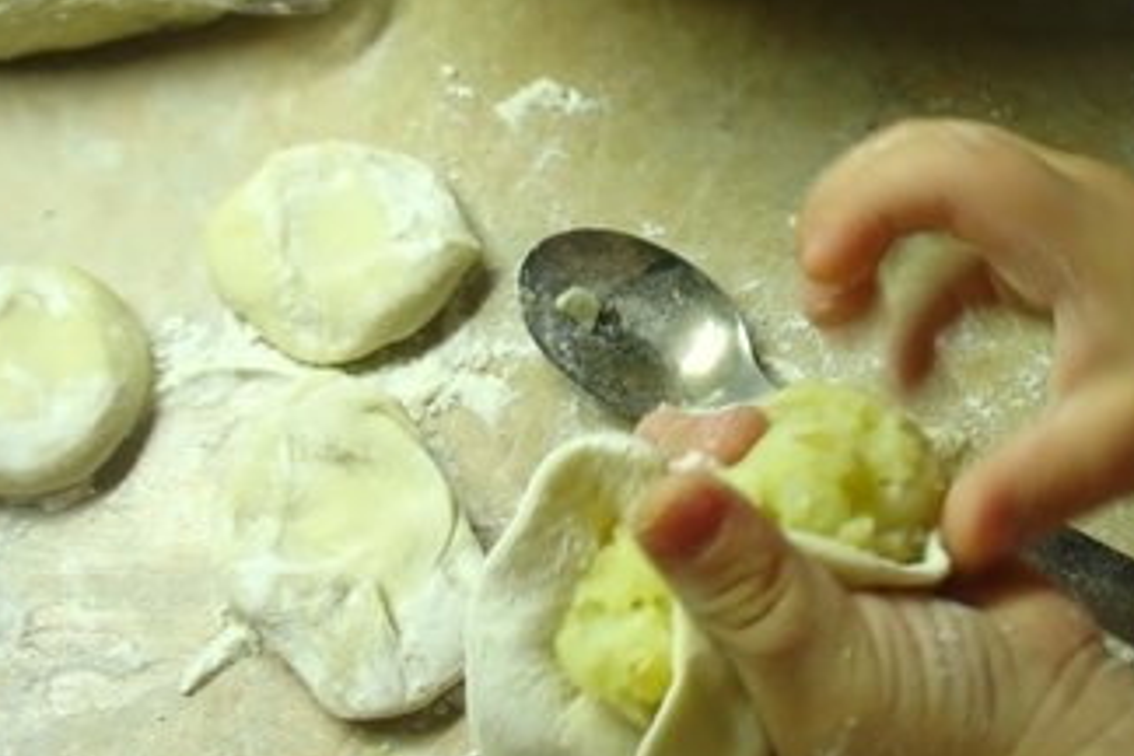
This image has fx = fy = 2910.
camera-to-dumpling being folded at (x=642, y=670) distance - 0.491 m.
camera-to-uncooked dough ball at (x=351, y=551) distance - 0.583 m.
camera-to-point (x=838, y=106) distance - 0.655 m.
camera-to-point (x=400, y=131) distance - 0.656 m.
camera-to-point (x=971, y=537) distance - 0.493 m.
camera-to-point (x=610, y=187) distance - 0.646 m.
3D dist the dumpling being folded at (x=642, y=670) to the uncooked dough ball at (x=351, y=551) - 0.111 m.
